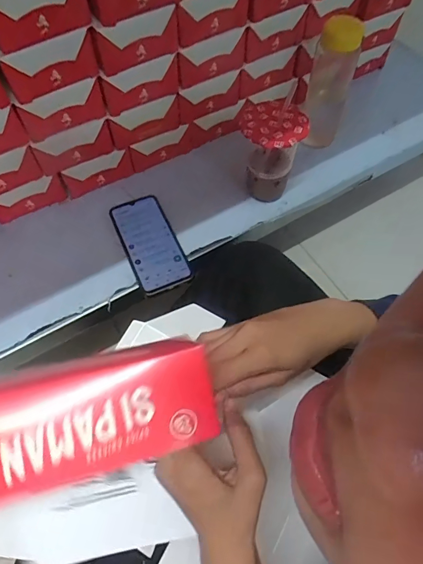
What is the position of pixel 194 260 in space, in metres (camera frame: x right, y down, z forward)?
(-0.026, -0.032, 0.616)

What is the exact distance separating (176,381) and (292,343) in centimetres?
11.9

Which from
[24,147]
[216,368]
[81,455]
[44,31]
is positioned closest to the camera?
[81,455]

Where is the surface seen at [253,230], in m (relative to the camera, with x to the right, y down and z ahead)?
(0.067, -0.082, 0.651)

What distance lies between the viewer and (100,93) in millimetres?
552

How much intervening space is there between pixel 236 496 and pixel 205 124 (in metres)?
0.60

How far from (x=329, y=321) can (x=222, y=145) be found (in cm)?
48.9

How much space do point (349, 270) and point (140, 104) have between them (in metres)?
0.62

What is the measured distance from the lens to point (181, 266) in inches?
23.55

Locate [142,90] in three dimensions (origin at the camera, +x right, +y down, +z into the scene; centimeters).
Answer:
(-9.8, -27.1, 57.5)

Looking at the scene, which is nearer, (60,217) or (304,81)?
(60,217)

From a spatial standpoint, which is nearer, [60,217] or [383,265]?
[60,217]

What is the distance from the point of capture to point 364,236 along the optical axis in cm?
91.2

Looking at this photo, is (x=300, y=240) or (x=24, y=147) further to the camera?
(x=300, y=240)

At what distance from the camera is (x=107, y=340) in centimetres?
63.6

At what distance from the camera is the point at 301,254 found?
33.74 inches

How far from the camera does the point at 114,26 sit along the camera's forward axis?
1.601 feet

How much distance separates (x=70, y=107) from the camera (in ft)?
1.78

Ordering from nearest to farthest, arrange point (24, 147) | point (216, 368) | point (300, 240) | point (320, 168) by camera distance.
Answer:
point (216, 368)
point (24, 147)
point (320, 168)
point (300, 240)

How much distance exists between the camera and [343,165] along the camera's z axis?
28.53 inches

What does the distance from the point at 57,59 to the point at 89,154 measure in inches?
5.87

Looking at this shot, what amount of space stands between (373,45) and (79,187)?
658 mm

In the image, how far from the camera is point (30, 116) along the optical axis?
1.716 ft
